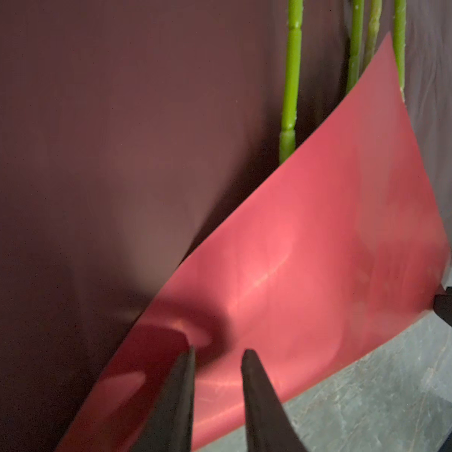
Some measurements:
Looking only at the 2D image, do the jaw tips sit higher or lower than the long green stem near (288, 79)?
lower

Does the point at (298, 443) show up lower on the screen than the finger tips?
yes

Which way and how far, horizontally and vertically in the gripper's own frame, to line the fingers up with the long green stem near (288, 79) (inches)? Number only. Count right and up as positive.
[1.3, 3.5]

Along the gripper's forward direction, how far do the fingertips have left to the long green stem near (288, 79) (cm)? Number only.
5.6

